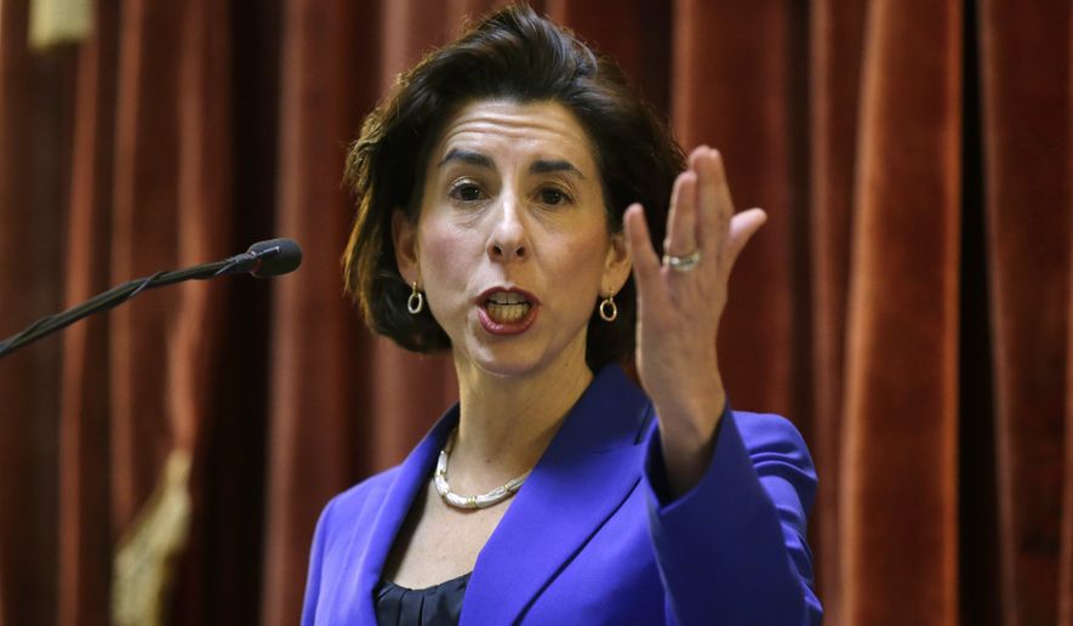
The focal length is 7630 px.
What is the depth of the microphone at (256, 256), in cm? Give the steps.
Edge pixels: (217, 270), (303, 253)
Real span across the line of sight ≈ 5.6 cm
Span in pixels = √((303 − 217)² + (270 − 253)²) = 88 px
Depth = focal length × real span / span in pixels = 7630 × 5.6 / 88 = 485.5 cm
